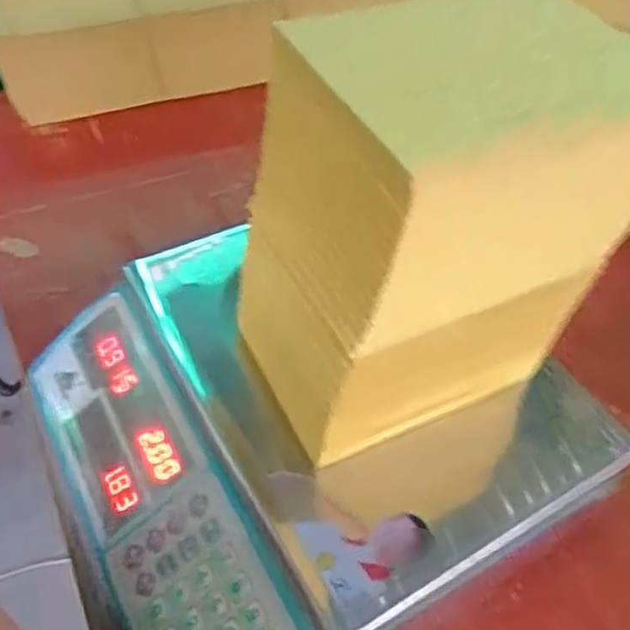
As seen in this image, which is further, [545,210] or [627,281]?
[627,281]

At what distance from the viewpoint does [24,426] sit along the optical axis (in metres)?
1.385

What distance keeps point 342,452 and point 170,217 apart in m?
0.416

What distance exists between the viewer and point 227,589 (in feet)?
1.209

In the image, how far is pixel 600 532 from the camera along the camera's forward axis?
18.39 inches

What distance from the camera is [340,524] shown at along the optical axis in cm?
36.1

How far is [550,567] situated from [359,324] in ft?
0.873

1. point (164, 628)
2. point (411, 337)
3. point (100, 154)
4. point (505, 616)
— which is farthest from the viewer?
point (100, 154)

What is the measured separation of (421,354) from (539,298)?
0.076 metres

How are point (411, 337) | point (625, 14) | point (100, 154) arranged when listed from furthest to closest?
point (625, 14), point (100, 154), point (411, 337)

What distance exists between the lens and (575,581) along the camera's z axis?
0.446 m

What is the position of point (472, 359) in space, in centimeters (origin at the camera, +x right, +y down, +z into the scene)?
(9.0, 2.5, 37.3)

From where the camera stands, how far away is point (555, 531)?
461 mm

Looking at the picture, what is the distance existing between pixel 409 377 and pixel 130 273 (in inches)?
9.20

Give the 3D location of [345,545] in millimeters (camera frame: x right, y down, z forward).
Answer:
(16, 124, 353)

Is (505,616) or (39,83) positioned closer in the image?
(505,616)

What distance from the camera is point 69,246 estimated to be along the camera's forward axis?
0.694 meters

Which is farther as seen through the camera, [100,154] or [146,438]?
[100,154]

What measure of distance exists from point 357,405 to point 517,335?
0.353 ft

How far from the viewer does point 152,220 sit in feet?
2.321

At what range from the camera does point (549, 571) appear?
447 mm

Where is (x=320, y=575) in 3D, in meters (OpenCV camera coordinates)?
(0.003, 0.136, 0.343)

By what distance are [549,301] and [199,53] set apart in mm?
529
